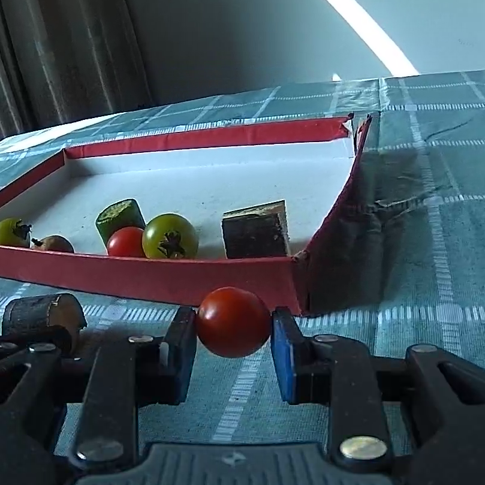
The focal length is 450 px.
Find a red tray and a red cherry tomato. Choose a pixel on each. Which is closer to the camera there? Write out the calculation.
Red tray: at (177, 276), depth ≈ 22.2 cm
Red cherry tomato: at (234, 322), depth ≈ 12.8 cm
Compare the depths: 12.8 < 22.2
Closer to the camera: red cherry tomato
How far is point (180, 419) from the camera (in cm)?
17.0
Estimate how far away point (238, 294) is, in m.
0.134
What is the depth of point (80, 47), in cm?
124.4
